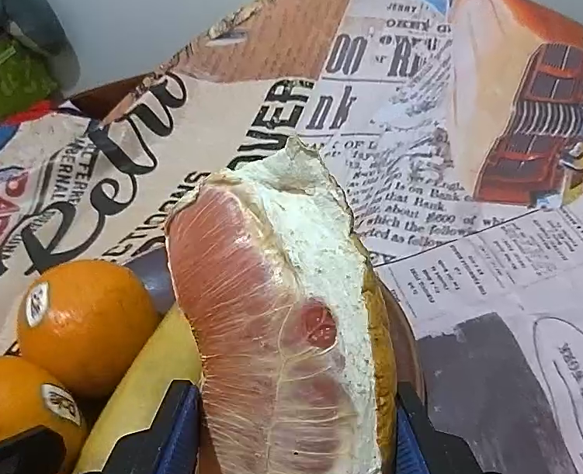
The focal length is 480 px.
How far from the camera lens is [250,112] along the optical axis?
1.364 feet

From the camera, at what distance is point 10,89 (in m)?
1.346

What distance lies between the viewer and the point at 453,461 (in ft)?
0.267

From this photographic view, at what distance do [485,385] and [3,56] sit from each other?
5.501 feet

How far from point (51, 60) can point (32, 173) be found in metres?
1.415

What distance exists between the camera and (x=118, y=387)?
6.63 inches

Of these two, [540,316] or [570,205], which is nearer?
[540,316]

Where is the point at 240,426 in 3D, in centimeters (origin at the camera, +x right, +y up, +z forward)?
(-1.2, -4.3, 10.3)

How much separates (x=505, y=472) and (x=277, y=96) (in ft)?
1.159

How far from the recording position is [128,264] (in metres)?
0.252

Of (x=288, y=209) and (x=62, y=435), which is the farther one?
(x=62, y=435)

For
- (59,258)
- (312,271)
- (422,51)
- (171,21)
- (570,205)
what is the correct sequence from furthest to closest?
(171,21) → (422,51) → (59,258) → (570,205) → (312,271)

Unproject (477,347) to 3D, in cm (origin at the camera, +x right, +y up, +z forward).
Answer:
(7.5, -4.3, 17.9)

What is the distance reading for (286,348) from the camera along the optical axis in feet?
0.327

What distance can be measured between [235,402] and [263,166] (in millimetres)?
57

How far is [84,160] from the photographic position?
1.299ft

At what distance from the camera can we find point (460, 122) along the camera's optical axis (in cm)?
31.7
